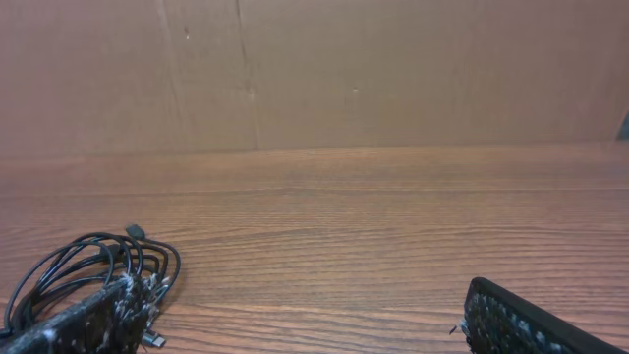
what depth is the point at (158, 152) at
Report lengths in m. 0.674 meters
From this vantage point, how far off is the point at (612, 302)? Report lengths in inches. 11.2 inches
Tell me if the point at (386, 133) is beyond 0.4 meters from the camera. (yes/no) Yes
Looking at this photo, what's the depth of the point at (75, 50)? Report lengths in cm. 59.4 centimeters
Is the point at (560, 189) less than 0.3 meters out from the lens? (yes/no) No
